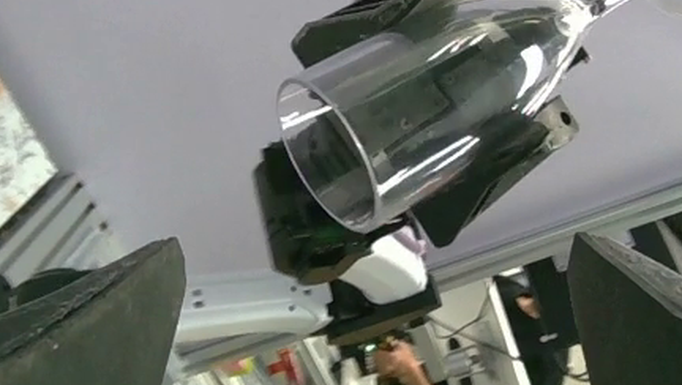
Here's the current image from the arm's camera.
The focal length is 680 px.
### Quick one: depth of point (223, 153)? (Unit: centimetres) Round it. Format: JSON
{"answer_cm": 84}

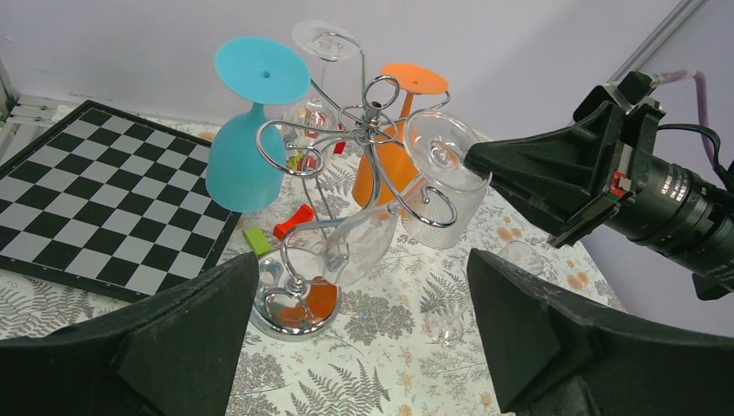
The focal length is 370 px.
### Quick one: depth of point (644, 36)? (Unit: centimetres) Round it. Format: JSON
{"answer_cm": 80}

